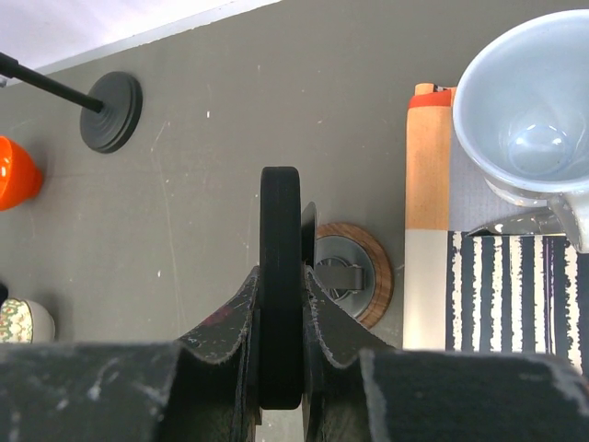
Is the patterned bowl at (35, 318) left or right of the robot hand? left
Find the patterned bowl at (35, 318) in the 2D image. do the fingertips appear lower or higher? higher
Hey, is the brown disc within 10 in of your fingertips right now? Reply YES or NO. YES
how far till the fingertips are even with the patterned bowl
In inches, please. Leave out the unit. 4.6
